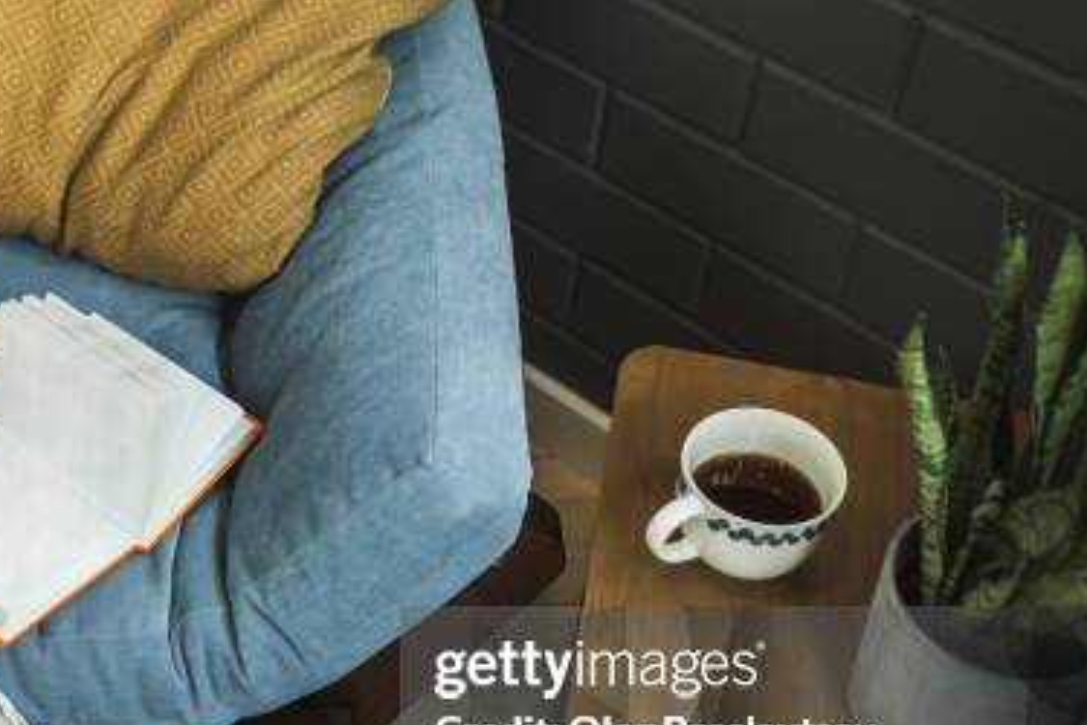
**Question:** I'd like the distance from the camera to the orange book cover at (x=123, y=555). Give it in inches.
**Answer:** 72.8 inches, roughly.

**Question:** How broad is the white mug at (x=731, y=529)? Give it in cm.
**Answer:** 12.2 centimetres, roughly.

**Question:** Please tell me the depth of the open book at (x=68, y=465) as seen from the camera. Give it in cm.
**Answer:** Its depth is about 189.7 centimetres.

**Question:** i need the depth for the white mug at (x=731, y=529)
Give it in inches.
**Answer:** That's 68.1 inches.

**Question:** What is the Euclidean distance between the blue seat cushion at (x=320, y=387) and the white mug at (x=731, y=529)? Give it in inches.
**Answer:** About 10.6 inches apart.

